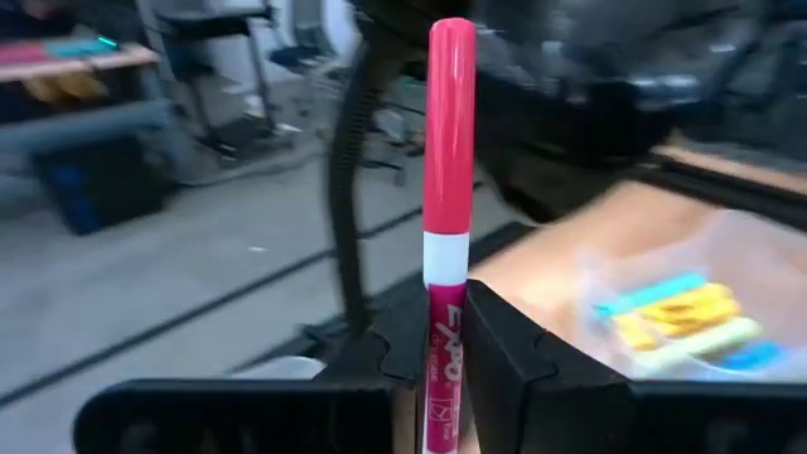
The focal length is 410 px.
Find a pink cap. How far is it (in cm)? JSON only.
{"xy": [452, 49], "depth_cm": 8.6}
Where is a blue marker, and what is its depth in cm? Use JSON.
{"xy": [682, 284], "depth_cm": 38.9}
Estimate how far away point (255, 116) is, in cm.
319.0
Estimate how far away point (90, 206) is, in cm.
216.0
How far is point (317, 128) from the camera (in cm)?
345.9
